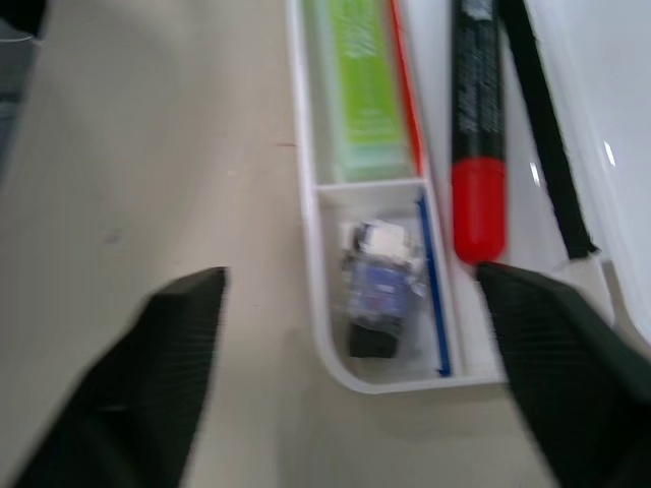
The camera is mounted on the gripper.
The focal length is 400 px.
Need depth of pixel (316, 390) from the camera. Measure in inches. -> about 5.1 inches
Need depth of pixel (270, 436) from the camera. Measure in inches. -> about 4.9 inches
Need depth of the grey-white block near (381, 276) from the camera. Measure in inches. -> about 4.9 inches
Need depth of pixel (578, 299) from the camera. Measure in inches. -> about 2.8 inches
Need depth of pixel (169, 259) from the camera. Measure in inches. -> about 5.6 inches
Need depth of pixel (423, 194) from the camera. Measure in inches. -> about 5.5 inches
